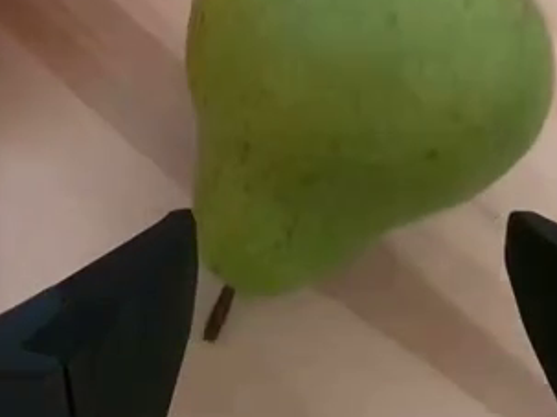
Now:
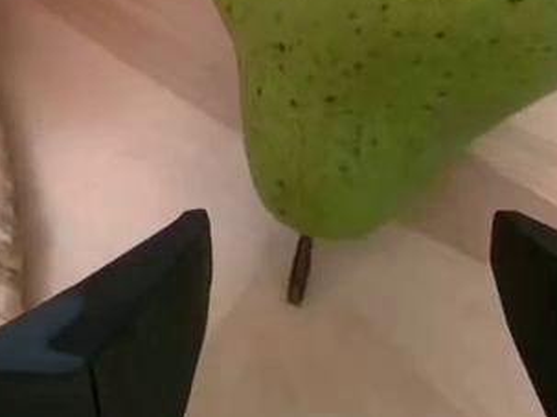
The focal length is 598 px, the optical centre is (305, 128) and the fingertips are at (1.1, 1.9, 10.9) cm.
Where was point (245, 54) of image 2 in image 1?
[210, 138]
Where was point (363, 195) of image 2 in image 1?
[288, 265]
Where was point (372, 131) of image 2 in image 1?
[306, 221]
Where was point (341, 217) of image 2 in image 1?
[265, 278]
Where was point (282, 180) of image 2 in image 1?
[222, 244]
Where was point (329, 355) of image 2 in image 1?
[235, 389]
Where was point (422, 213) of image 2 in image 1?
[332, 282]
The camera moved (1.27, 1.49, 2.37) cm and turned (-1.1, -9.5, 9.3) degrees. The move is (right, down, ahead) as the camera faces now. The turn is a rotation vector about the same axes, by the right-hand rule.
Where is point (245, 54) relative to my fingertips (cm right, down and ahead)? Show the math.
Same point in image 1: (210, 138)
Lens distortion: small
Corrected for the turn = (210, 138) rotated by (1.1, 9.5, -9.3) degrees = (311, 134)
Shift in y = 134 - 54 = 80 px
Pixels from centre = 134 - 128 = 6 px
Depth = (focal length * move down - pixels from centre * move ahead) / shift = (598 * 1.49 - 6 * 2.37) / 80 = (891.02 - 14.22) / 80 = 876.8 / 80 = 11.0 cm
Right of the camera = (x - centre x) * depth / focal length = (245 - 305) * 11.0 / 598 = -1.1 cm
Down from the camera = (y - centre y) * depth / focal length = (54 - 128) * 11.0 / 598 = -1.4 cm
Offset = (right, down, depth) - fingertips = (-1.1, -1.4, 11.0) - (1.1, 1.9, 10.9) = (-2.2, -3.3, 0.1) cm
Is that point where the fingertips would close? no
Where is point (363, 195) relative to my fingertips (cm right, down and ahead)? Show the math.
Same point in image 1: (288, 265)
Lens distortion: small
Corrected for the turn = (288, 265) rotated by (1.1, 9.5, -9.3) degrees = (409, 247)
Shift in y = 247 - 195 = 52 px
Pixels from centre = 247 - 128 = 119 px
Depth = (focal length * move down - pixels from centre * move ahead) / shift = (598 * 1.49 - 119 * 2.37) / 52 = (891.02 - 282.03) / 52 = 608.99 / 52 = 11.7 cm
Right of the camera = (x - centre x) * depth / focal length = (363 - 305) * 11.7 / 598 = 1.1 cm
Down from the camera = (y - centre y) * depth / focal length = (195 - 128) * 11.7 / 598 = 1.3 cm
Offset = (right, down, depth) - fingertips = (1.1, 1.3, 11.7) - (1.1, 1.9, 10.9) = (0.0, -0.6, 0.8) cm
Is that point where the fingertips would close? maybe
